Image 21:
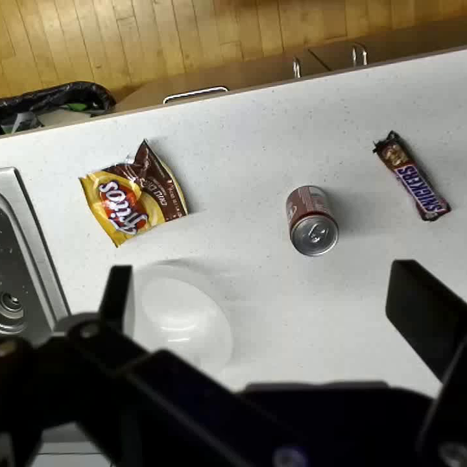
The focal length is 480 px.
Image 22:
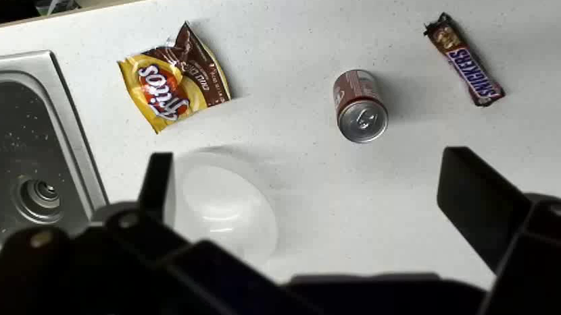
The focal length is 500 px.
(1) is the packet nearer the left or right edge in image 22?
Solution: Left.
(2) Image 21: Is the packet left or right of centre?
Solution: Left.
